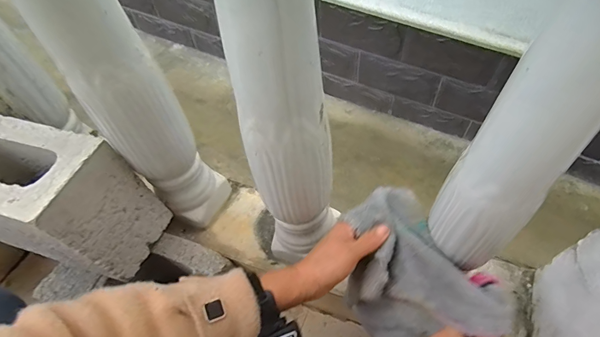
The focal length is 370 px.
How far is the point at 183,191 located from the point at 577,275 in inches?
22.71

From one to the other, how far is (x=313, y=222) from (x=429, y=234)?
16.6 centimetres

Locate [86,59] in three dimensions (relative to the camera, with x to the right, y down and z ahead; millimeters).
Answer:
(-205, -107, 402)

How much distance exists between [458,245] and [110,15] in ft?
1.34

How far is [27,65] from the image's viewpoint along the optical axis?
55.3cm

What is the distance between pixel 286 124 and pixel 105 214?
1.014 feet

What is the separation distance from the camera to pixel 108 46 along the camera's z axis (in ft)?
1.31

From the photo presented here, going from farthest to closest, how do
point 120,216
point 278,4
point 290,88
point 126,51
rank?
1. point 120,216
2. point 126,51
3. point 290,88
4. point 278,4

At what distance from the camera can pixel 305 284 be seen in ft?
1.31

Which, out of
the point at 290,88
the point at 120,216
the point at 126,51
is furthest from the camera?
the point at 120,216

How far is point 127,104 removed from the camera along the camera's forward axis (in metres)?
0.45

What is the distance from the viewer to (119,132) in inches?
18.44

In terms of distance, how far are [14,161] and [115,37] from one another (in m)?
0.29

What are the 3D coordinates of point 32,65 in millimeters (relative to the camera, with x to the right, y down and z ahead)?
(-350, -136, 556)

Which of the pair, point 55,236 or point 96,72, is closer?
point 96,72

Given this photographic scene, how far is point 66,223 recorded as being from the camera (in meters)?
0.47

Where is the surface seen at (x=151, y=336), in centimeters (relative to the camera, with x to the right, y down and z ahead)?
(-12.7, 14.8, 34.0)

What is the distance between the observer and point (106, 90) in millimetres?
432

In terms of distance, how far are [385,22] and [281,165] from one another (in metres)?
2.29

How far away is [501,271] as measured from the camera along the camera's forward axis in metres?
0.59

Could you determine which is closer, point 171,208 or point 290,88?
point 290,88

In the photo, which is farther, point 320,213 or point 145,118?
point 320,213

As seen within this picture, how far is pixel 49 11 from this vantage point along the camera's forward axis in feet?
1.22
